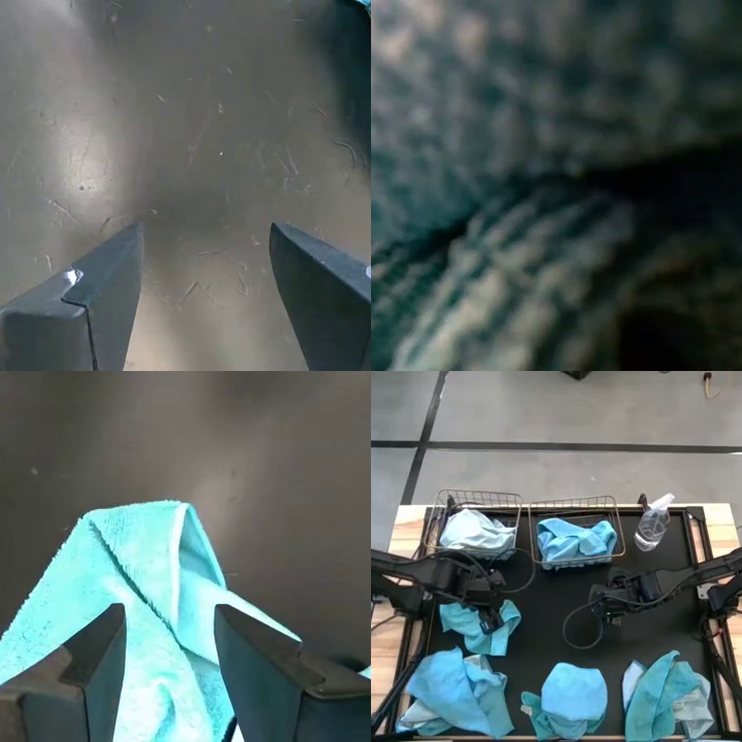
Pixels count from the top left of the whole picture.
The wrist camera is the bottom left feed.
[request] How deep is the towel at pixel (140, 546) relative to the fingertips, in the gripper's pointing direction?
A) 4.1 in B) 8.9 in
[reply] A
